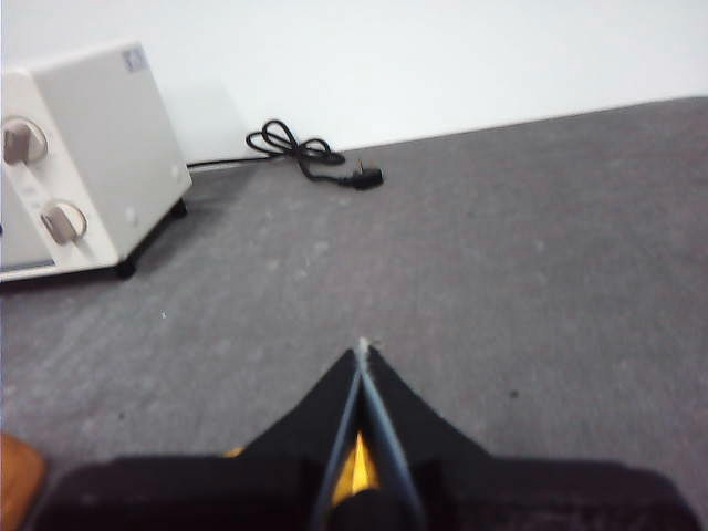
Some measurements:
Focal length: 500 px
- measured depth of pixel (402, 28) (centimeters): 67.3
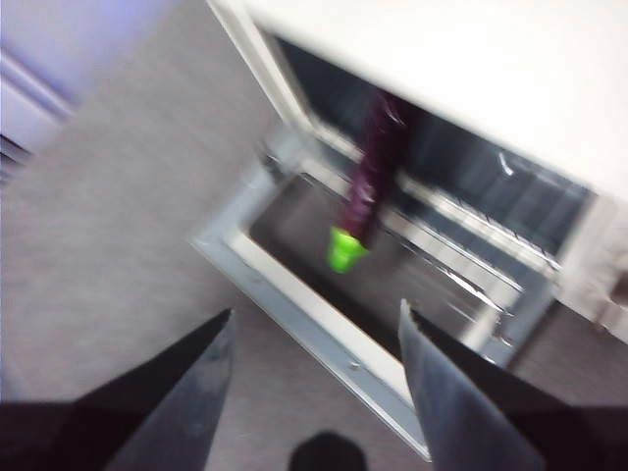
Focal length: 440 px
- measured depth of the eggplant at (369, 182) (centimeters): 34.2
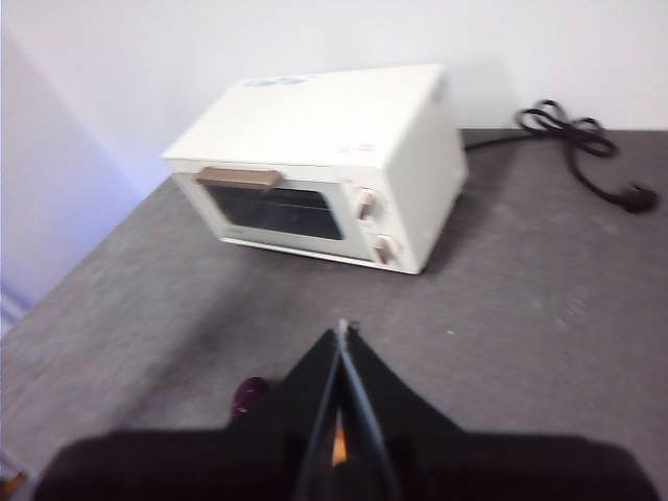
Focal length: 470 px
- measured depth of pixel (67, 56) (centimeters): 118.8
